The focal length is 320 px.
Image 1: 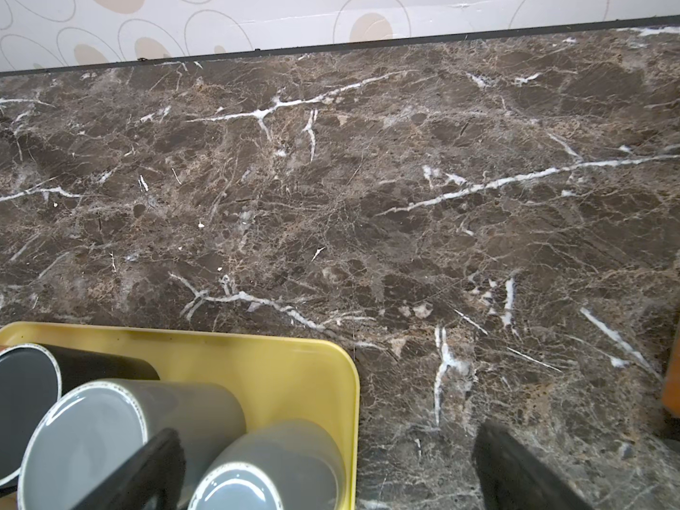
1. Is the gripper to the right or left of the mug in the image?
right
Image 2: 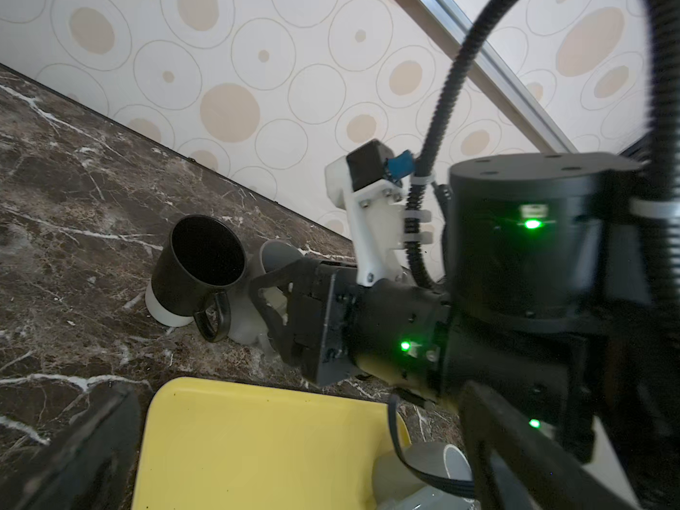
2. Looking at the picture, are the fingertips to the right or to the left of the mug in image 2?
right
